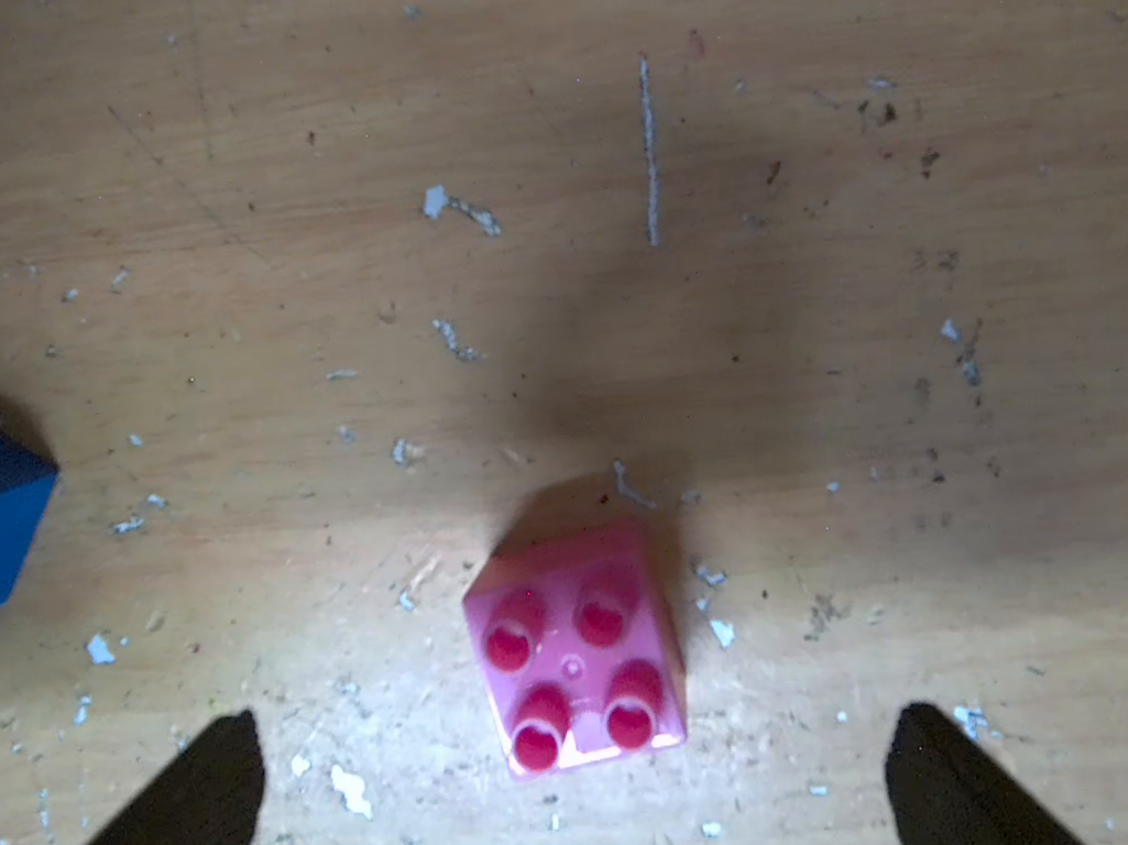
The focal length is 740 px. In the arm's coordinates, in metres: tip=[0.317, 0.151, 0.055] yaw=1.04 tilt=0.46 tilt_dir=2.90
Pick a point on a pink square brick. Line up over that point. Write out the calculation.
Pink square brick: pixel (568, 607)
Going straight down, the gripper lands at: (581, 651)
Offset right in the picture ≈ -0.002 m
Offset up in the picture ≈ 0.007 m
Picture right, in the arm's axes = (cos(yaw), sin(yaw)) = (cos(1.04), sin(1.04)) = (0.506, 0.862)
Picture up, in the arm's axes = (-sin(yaw), cos(yaw)) = (-0.862, 0.506)
Move = offset right × picture right + offset up × picture up = -0.002 × (0.506, 0.862) + 0.007 × (-0.862, 0.506) = (-0.007, 0.002) m
New position = tip + move = (0.317, 0.151) + (-0.007, 0.002) = (0.310, 0.153) m
Distance to move = √((-0.007)² + 0.002²) = 0.007 m
Lined up before the move (within 0.02 m)? 0.007 < 0.02, so yes
